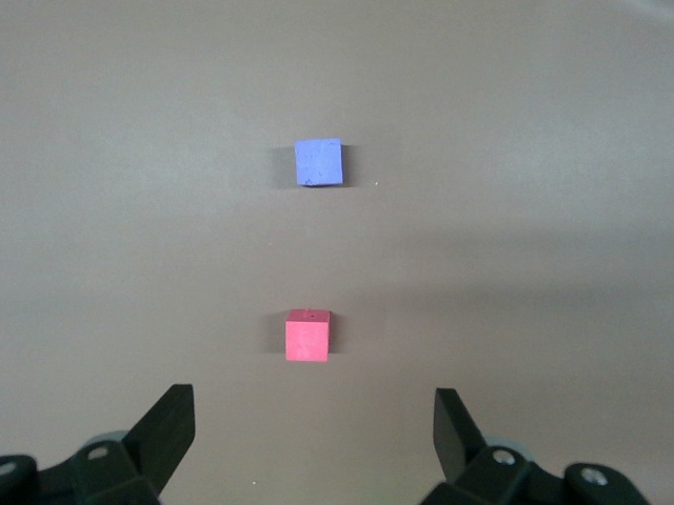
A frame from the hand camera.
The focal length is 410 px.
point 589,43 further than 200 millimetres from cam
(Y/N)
Y

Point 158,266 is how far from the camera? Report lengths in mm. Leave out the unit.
630

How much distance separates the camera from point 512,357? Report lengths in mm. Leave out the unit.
647

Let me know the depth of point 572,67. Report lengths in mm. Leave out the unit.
578

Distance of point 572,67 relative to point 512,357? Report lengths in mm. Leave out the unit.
440

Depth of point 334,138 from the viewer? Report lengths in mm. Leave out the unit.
597

